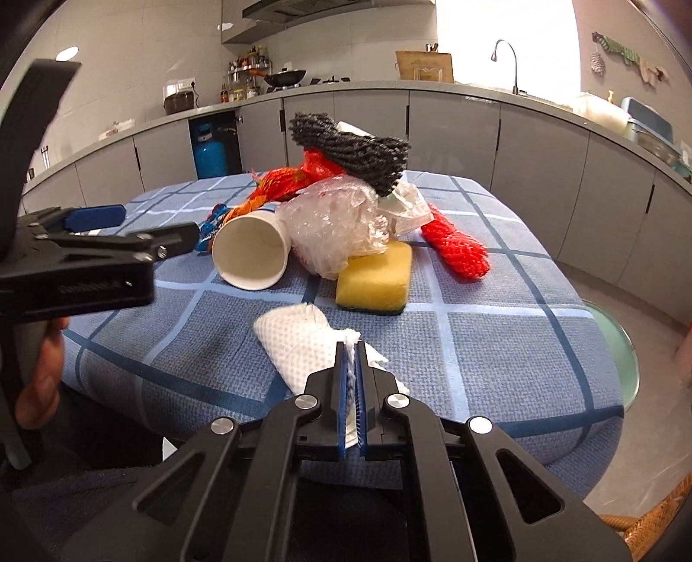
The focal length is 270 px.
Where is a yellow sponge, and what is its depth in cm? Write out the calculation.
Location: (373, 283)
Endpoints: (342, 271), (409, 280)
Size in pixels = √((409 − 342)² + (280 − 271)²) = 68 px
Actual size ≈ 4.9 cm
Distance = focal length × actual size / size in pixels = 270 × 4.9 / 68 = 19.5 cm
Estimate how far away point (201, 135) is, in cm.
153.6
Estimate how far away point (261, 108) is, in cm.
143.5
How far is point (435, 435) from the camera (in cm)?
6.1
